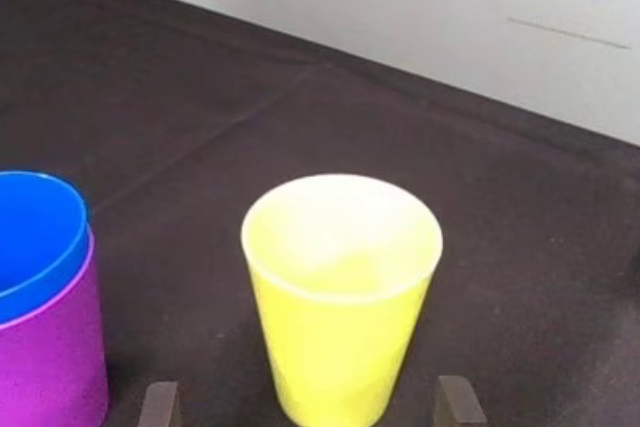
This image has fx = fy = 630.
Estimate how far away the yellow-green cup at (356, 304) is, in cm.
23.0
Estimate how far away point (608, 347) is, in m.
0.27
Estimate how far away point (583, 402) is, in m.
0.24
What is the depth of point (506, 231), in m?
0.33
